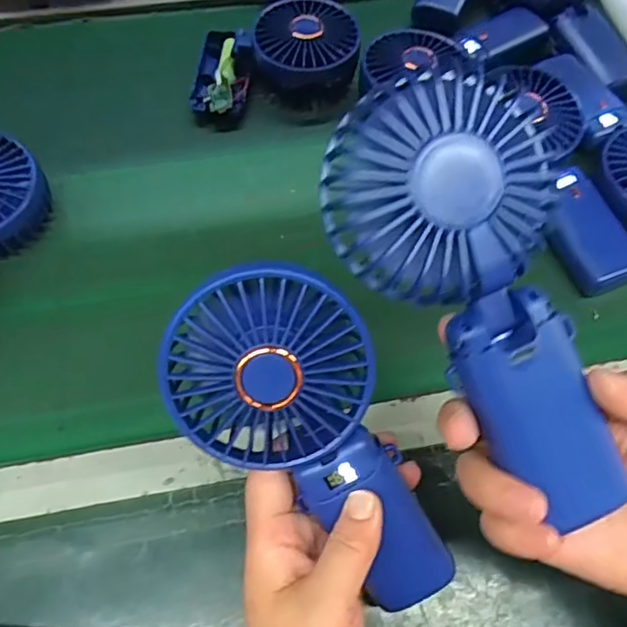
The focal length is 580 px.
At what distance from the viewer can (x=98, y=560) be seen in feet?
1.04

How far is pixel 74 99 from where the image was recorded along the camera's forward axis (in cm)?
52.8

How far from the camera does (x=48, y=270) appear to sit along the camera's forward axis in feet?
1.40

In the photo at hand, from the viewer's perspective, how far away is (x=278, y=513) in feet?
0.86

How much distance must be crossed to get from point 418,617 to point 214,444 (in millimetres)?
154

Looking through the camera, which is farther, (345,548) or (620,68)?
(620,68)

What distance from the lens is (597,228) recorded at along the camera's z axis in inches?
15.96

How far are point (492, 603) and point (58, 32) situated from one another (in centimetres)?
55.7

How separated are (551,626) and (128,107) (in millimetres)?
485

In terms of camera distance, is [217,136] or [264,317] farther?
[217,136]

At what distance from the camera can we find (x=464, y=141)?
0.20 metres

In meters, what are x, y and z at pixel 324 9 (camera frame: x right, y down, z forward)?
(0.009, -0.248, 0.476)

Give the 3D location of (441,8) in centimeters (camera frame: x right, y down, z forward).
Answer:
(11.3, -26.9, 51.4)

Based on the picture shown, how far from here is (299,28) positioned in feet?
1.52

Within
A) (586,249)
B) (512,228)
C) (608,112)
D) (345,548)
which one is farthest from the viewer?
(608,112)

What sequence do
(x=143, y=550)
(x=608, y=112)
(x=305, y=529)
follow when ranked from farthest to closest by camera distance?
(x=608, y=112)
(x=143, y=550)
(x=305, y=529)

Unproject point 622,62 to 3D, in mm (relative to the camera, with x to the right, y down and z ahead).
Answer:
(255, -207, 482)

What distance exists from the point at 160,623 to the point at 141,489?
7.2 cm

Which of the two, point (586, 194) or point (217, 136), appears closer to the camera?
point (586, 194)

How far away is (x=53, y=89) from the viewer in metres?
0.53

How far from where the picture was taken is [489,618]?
31.1 centimetres

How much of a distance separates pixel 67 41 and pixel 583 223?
461 millimetres

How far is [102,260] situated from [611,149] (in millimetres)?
386
